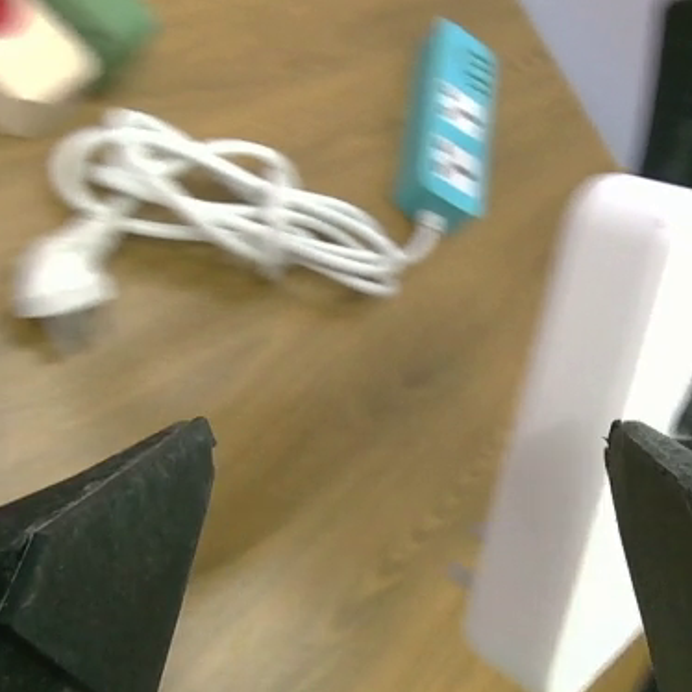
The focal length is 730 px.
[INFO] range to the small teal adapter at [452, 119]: 48 cm
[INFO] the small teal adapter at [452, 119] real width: 6 cm
